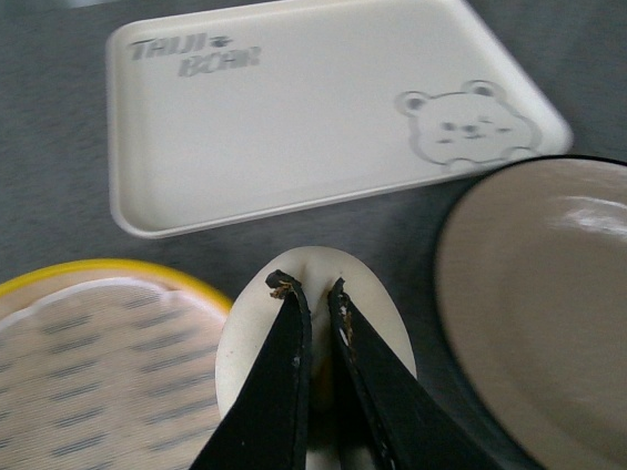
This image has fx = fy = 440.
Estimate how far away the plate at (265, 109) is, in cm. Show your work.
Physical size: about 38.1 cm
Opposite edges: (109, 137), (510, 57)
Size in pixels = sqrt((510 - 109)^2 + (137 - 57)^2) = 409 px
Depth = focal length * physical size / size in pixels = 440 * 38.1 / 409 = 41.0 cm
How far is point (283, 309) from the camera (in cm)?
8.9
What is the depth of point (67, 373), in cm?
24.4
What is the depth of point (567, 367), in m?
0.257
